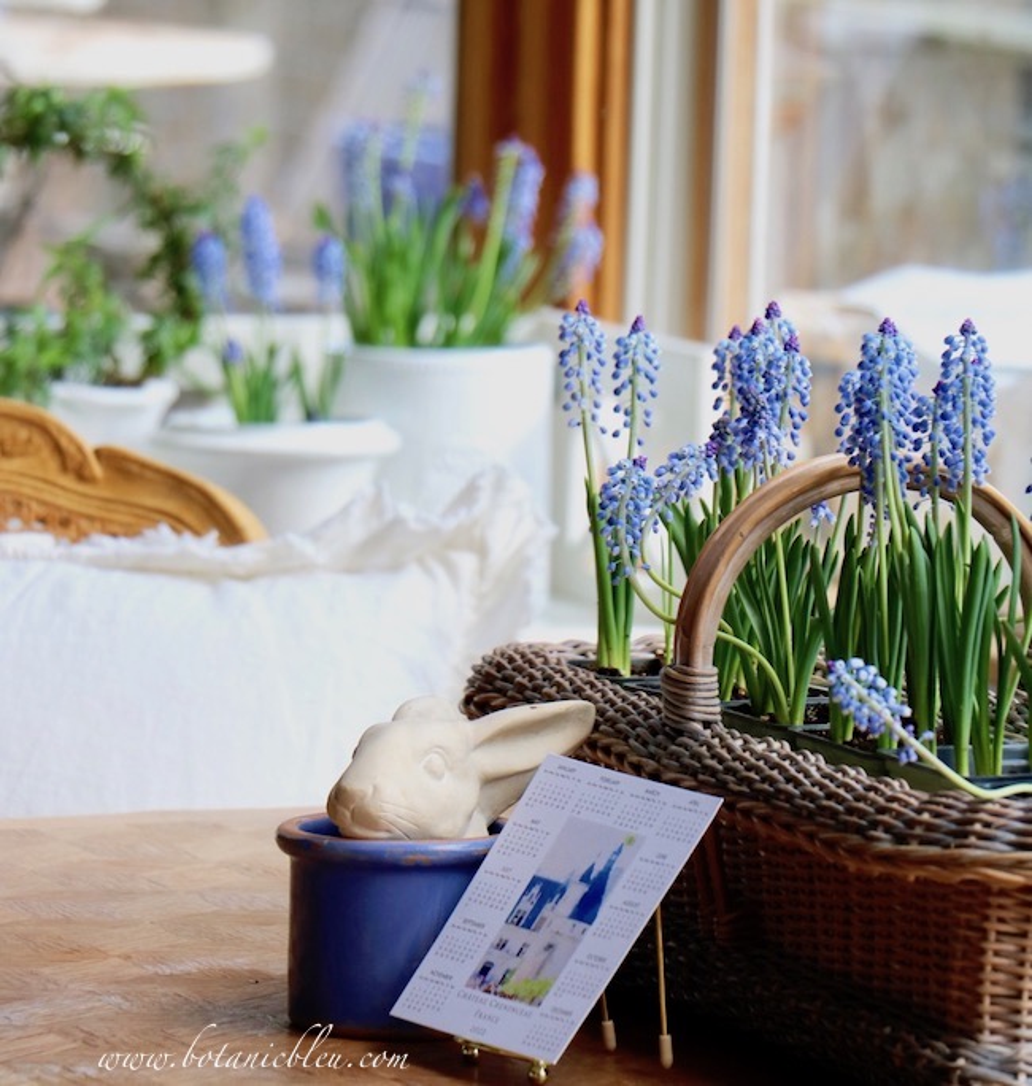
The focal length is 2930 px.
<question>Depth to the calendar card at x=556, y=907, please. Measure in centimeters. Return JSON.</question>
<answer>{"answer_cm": 138.8}</answer>
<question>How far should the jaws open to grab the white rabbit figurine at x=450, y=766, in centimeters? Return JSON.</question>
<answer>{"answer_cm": 7.2}</answer>
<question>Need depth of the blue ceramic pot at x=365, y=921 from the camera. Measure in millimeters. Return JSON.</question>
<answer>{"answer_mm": 1405}</answer>
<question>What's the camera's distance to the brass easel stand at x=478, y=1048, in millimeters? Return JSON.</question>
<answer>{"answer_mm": 1401}</answer>
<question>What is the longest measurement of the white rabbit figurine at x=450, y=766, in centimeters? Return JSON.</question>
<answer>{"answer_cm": 13.7}</answer>
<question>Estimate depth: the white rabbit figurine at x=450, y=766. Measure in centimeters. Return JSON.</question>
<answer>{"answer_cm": 142.9}</answer>
